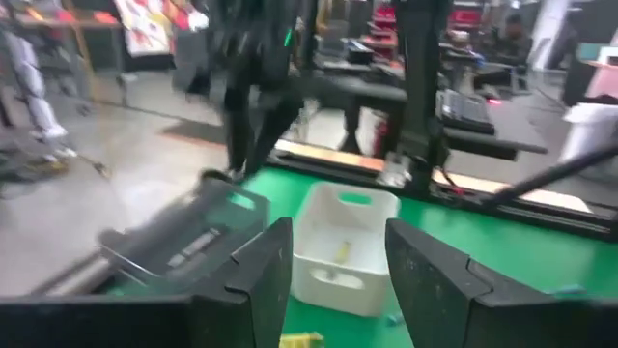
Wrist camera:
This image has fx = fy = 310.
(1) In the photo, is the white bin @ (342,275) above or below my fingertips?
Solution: below
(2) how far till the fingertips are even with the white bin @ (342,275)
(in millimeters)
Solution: 222 millimeters
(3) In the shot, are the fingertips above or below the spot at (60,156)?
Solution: below
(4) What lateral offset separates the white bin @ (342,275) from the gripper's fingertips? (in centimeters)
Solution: right by 2.6 centimeters
